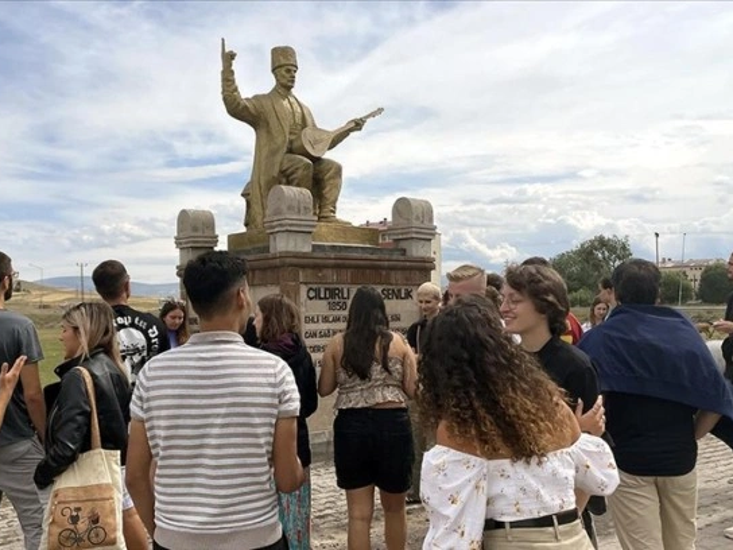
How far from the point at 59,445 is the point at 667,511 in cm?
285

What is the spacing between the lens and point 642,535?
3.51 m

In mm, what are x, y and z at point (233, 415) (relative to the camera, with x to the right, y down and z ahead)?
(-455, 483, 2532)

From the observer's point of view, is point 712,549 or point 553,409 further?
point 712,549

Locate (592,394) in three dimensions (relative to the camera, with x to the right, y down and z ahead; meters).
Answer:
(0.93, 0.49, 3.15)

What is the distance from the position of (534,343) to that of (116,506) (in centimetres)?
205

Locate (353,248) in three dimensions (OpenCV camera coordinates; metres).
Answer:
(-0.16, -0.33, 9.41)

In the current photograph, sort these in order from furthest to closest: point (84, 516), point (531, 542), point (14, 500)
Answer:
point (14, 500), point (84, 516), point (531, 542)

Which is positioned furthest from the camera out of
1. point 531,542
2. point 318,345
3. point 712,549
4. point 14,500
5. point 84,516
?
point 318,345

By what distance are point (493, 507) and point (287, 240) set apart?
651cm

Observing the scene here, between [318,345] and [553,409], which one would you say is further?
[318,345]

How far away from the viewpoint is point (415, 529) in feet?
18.4

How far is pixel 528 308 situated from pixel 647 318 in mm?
721

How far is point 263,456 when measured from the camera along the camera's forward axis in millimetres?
2587

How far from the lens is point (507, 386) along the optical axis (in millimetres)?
2352

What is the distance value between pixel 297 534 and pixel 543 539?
2.39 meters

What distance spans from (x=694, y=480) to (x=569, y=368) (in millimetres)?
1029

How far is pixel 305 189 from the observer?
29.8 ft

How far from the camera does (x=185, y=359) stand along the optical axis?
8.47ft

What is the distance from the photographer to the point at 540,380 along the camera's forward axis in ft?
8.02

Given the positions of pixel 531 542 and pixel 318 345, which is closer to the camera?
pixel 531 542

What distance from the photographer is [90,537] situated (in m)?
3.29

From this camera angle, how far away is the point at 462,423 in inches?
91.1
